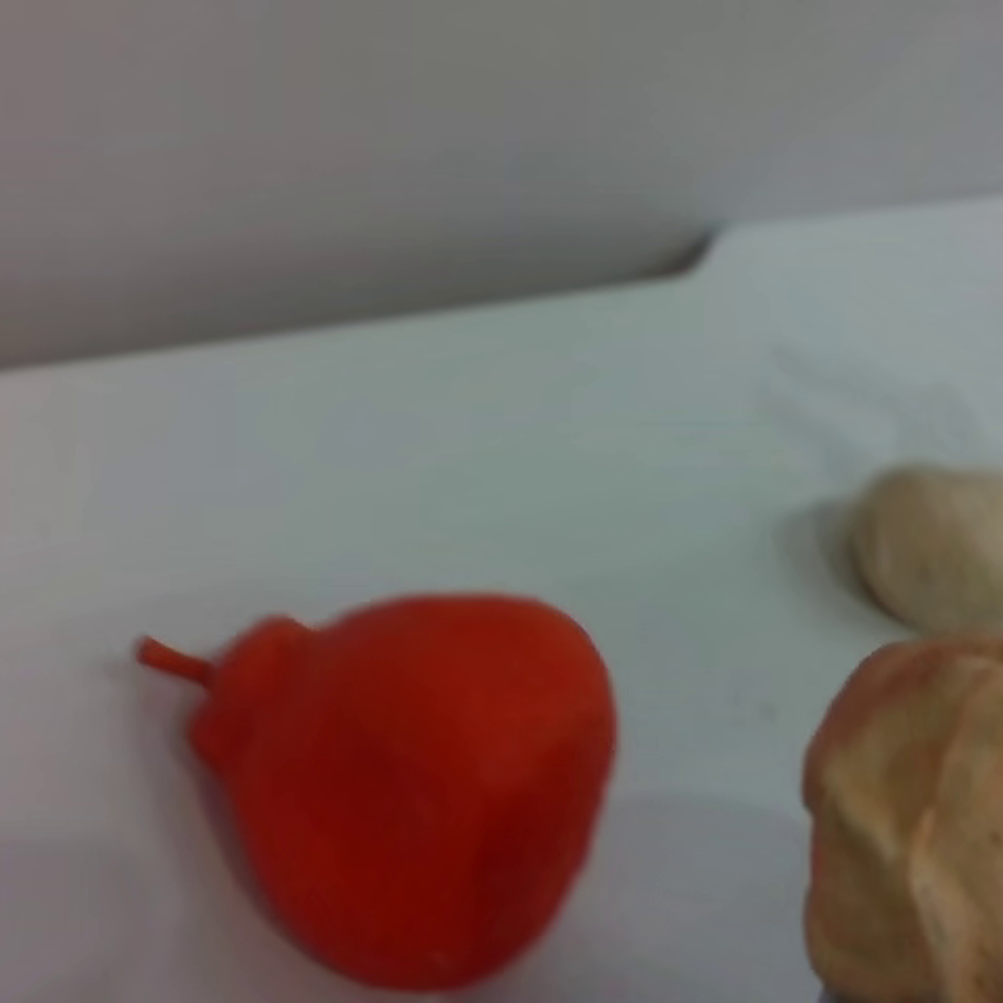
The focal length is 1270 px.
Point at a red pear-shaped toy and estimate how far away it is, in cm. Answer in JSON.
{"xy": [410, 784], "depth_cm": 23.3}
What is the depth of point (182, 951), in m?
0.249
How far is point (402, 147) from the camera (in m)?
0.368
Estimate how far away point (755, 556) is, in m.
0.387
